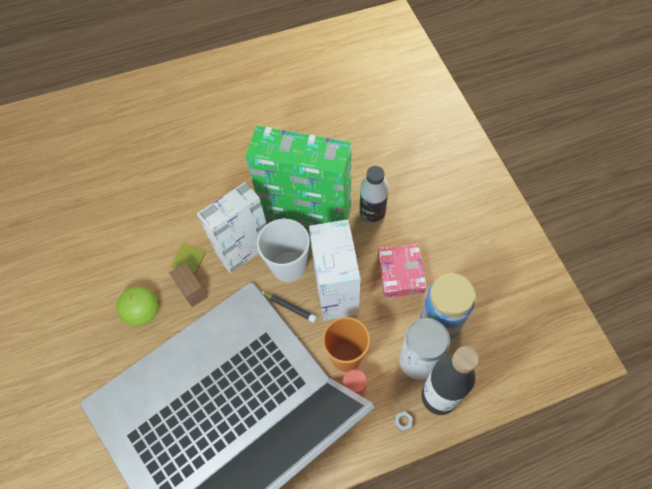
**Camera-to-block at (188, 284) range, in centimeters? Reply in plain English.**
Maybe 95.7 cm.

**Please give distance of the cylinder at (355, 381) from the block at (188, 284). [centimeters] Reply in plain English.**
My estimate is 32.2 cm.

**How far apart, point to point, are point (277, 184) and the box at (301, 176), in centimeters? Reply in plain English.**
6.0 cm or so.

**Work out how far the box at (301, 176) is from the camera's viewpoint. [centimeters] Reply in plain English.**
Its depth is about 89.5 cm.

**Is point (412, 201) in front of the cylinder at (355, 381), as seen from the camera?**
no

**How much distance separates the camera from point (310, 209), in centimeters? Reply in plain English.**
Estimated at 98.3 cm.

